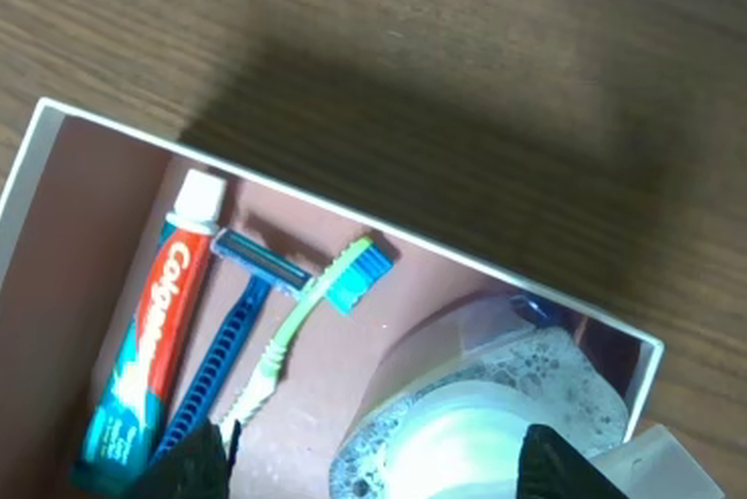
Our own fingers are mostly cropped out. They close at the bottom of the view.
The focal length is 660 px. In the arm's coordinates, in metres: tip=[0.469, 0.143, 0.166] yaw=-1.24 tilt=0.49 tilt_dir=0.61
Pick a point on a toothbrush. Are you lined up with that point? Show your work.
Toothbrush: at (281, 346)
Spot straight below the gripper: (433, 339)
Gap right in the picture ≈ -0.062 m
Gap up in the picture ≈ -0.004 m
Picture right, in the arm's axes = (cos(yaw), sin(yaw)) = (cos(-1.24), sin(-1.24)) = (0.325, -0.946)
Picture up, in the arm's axes = (-sin(yaw), cos(yaw)) = (0.946, 0.325)
Move = gap right × picture right + gap up × picture up = -0.062 × (0.325, -0.946) + (-0.004) × (0.946, 0.325) = (-0.024, 0.057) m
Target = tip + move = (0.469, 0.143) + (-0.024, 0.057) = (0.445, 0.200) m
Distance to move = √((-0.024)² + 0.057²) = 0.062 m
Lined up (within 0.02 m)? 0.062 ≥ 0.02, so no
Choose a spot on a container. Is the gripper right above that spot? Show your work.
Container: at (63, 261)
Spot straight below the gripper: (433, 339)
Gap right in the picture ≈ -0.126 m
Gap up in the picture ≈ 0.030 m
Picture right, in the arm's axes = (cos(yaw), sin(yaw)) = (cos(-1.24), sin(-1.24)) = (0.325, -0.946)
Picture up, in the arm's axes = (-sin(yaw), cos(yaw)) = (0.946, 0.325)
Move = gap right × picture right + gap up × picture up = -0.126 × (0.325, -0.946) + 0.030 × (0.946, 0.325) = (-0.013, 0.129) m
Target = tip + move = (0.469, 0.143) + (-0.013, 0.129) = (0.456, 0.272) m
Distance to move = √((-0.013)² + 0.129²) = 0.130 m
Lined up (within 0.02 m)? 0.130 ≥ 0.02, so no
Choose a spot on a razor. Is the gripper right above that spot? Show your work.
Razor: at (227, 332)
Spot straight below the gripper: (433, 339)
Gap right in the picture ≈ -0.084 m
Gap up in the picture ≈ 0.001 m
Picture right, in the arm's axes = (cos(yaw), sin(yaw)) = (cos(-1.24), sin(-1.24)) = (0.325, -0.946)
Picture up, in the arm's axes = (-sin(yaw), cos(yaw)) = (0.946, 0.325)
Move = gap right × picture right + gap up × picture up = -0.084 × (0.325, -0.946) + 0.001 × (0.946, 0.325) = (-0.026, 0.080) m
Target = tip + move = (0.469, 0.143) + (-0.026, 0.080) = (0.443, 0.223) m
Distance to move = √((-0.026)² + 0.080²) = 0.084 m
Lined up (within 0.02 m)? 0.084 ≥ 0.02, so no
